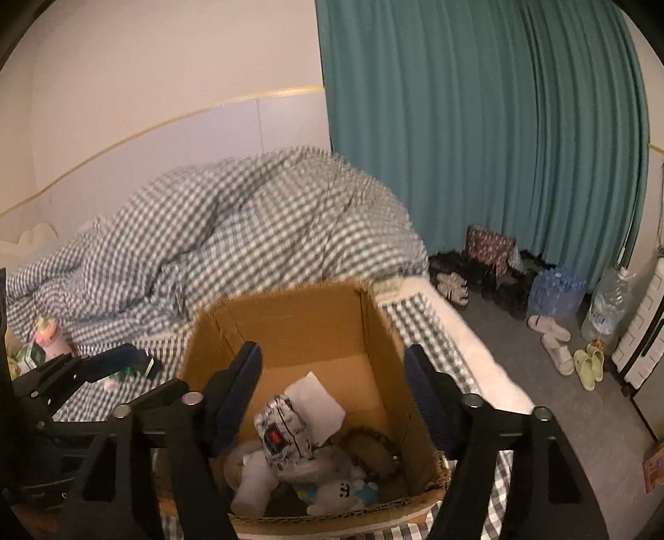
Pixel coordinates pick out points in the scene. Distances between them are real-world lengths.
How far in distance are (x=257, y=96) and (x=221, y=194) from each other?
0.878m

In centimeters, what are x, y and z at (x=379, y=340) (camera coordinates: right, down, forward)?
(5.5, 8.1, 29.0)

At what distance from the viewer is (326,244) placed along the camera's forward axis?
1.610ft

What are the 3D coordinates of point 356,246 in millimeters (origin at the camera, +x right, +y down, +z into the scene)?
(46, -43, 489)

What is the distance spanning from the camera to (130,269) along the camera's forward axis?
44.2cm

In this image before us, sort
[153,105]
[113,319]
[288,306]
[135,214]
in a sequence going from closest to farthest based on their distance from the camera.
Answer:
1. [288,306]
2. [135,214]
3. [113,319]
4. [153,105]

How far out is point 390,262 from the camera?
48.9 cm

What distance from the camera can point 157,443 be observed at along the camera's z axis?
5.9cm

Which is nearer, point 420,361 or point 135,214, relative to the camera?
point 420,361

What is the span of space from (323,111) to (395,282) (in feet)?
3.298

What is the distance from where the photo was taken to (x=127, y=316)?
488mm

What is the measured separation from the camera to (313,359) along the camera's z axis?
1.303 ft

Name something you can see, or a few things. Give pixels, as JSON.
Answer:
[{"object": "bead bracelet", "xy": [372, 451]}]

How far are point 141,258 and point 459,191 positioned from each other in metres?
1.677

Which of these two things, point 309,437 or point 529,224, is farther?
point 529,224

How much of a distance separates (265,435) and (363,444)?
4.59 inches

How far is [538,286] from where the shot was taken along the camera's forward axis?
1184 millimetres

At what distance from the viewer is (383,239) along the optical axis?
0.512 meters
